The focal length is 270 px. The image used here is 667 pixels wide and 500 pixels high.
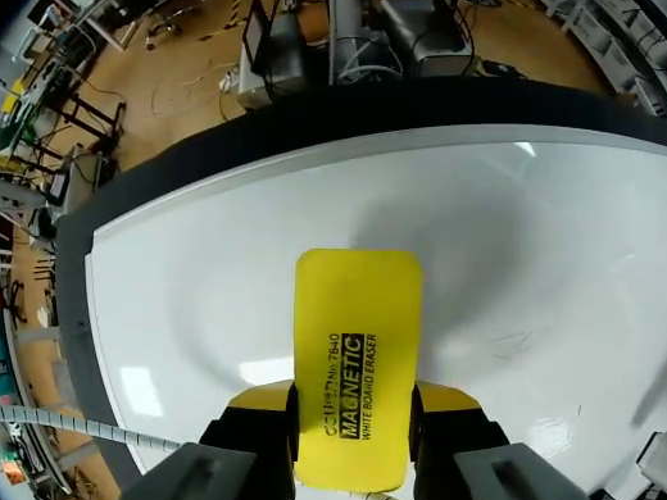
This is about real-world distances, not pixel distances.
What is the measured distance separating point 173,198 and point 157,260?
0.173ft

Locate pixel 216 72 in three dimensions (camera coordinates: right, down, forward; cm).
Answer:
(-66.0, -98.0, 115.1)

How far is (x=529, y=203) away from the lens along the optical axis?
0.503 ft

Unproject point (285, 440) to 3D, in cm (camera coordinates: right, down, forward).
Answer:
(-1.5, 5.5, 6.3)

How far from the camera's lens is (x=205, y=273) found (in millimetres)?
180

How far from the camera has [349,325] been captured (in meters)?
0.088

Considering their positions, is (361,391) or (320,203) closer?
(361,391)

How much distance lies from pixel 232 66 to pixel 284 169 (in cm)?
142.7

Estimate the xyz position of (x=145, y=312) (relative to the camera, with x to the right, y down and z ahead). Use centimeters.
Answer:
(-16.1, 4.9, 18.5)

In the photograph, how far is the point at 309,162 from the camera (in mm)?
179

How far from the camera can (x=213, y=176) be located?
190 mm

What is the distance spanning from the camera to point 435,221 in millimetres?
162

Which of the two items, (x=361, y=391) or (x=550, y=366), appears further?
(x=550, y=366)

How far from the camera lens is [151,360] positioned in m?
0.180

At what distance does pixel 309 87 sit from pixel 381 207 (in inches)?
31.07

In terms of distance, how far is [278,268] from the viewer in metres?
0.172

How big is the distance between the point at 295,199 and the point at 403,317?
116 millimetres

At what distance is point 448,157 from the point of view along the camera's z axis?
6.52 inches

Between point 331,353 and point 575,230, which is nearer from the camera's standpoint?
point 331,353

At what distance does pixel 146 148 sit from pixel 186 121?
0.984ft

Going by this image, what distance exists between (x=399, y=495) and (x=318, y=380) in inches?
6.29
